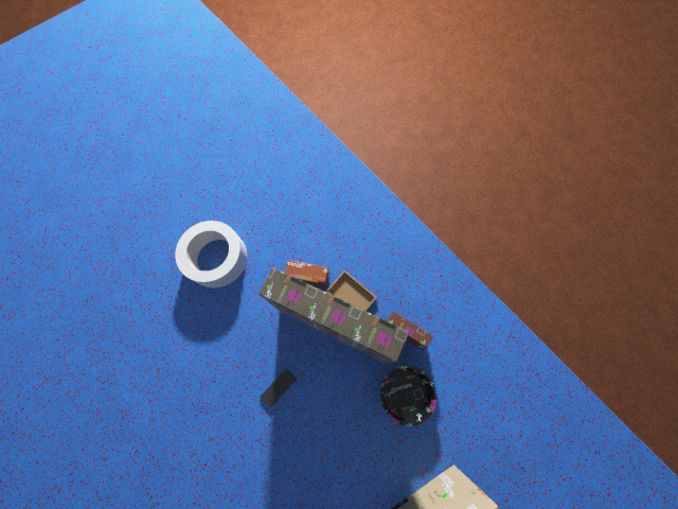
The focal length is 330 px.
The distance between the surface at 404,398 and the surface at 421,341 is 10.4 cm.
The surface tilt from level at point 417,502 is 90 deg.
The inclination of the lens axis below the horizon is 72 deg.
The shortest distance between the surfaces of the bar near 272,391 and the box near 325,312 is 8.1 cm.
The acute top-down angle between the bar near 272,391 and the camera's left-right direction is 47 deg.
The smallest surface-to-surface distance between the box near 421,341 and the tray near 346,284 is 3.7 cm.
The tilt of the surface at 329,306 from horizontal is 0 deg.
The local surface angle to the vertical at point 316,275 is 90 deg.
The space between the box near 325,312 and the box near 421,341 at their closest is 1.2 cm.
